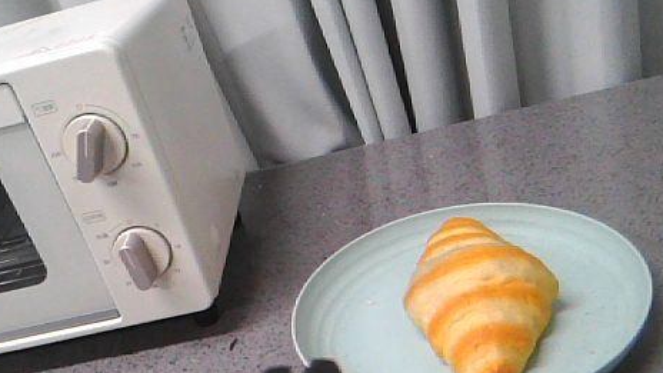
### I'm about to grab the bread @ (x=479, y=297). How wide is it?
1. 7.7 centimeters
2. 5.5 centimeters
1. 7.7 centimeters

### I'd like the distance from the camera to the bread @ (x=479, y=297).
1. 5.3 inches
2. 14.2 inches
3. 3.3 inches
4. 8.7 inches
2. 14.2 inches

